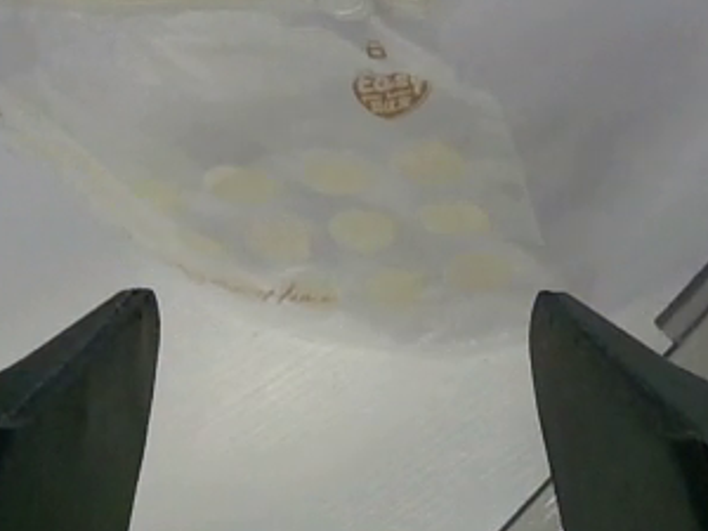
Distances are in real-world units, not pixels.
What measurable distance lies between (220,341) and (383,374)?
7.7 centimetres

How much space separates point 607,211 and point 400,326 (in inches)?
3.55

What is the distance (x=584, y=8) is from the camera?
36.2 cm

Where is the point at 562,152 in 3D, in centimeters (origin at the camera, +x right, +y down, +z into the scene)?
(8.1, -4.4, 35.5)

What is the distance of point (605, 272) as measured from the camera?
34.0 cm

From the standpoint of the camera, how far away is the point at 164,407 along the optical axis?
0.405 meters

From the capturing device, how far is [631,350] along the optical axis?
115 mm

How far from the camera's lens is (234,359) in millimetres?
395

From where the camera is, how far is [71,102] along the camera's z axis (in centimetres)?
25.1

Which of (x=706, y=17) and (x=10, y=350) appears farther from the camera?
(x=10, y=350)

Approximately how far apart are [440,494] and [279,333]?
0.093 meters

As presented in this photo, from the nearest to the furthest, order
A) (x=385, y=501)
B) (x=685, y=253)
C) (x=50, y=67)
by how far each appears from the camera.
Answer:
1. (x=50, y=67)
2. (x=685, y=253)
3. (x=385, y=501)

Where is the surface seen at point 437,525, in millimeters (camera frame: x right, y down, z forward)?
(31, 94, 347)

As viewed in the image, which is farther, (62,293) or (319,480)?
(62,293)

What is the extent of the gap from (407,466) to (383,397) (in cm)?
2.7

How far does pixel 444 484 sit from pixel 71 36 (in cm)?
21.0

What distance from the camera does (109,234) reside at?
43.6cm

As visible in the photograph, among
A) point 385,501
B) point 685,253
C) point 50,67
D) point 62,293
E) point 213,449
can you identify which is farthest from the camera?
point 62,293

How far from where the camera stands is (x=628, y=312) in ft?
1.094

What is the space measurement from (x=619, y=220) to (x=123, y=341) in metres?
0.250

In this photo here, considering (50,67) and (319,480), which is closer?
(50,67)

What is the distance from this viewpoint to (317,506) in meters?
0.368

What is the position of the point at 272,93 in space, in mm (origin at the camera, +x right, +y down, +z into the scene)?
(-20, -43, 230)
